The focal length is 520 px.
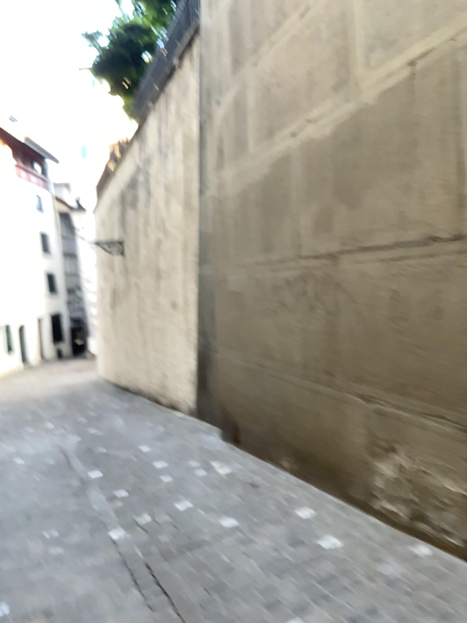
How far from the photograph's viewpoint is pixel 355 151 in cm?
326

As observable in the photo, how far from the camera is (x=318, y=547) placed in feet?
9.55

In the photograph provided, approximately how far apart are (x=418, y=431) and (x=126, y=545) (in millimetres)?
1974

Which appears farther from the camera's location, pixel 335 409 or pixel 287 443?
pixel 287 443

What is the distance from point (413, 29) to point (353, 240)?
1.23 m

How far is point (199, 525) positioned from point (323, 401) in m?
1.25

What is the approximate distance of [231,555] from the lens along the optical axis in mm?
2986

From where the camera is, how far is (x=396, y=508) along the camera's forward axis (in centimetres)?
312

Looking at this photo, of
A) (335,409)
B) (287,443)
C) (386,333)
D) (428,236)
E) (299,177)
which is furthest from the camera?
(287,443)

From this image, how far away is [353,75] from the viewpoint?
324 cm

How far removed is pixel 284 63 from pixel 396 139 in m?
1.69

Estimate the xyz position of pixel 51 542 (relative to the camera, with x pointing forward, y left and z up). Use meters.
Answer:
(3.52, 1.22, -1.61)

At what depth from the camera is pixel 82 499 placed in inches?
176

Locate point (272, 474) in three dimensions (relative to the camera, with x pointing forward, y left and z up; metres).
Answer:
(4.47, -0.34, -1.46)

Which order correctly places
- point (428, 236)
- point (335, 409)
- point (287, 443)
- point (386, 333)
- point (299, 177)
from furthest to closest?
point (287, 443) → point (299, 177) → point (335, 409) → point (386, 333) → point (428, 236)

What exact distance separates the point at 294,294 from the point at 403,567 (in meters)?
2.19

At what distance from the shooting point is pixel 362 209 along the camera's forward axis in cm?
324

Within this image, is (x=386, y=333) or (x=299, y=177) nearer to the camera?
(x=386, y=333)

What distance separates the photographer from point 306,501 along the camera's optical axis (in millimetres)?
3674

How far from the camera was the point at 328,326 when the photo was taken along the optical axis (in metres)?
3.76

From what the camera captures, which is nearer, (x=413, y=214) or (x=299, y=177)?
(x=413, y=214)

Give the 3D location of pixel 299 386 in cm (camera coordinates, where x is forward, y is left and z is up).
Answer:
(427, -55, -67)

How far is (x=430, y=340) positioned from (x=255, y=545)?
5.11ft
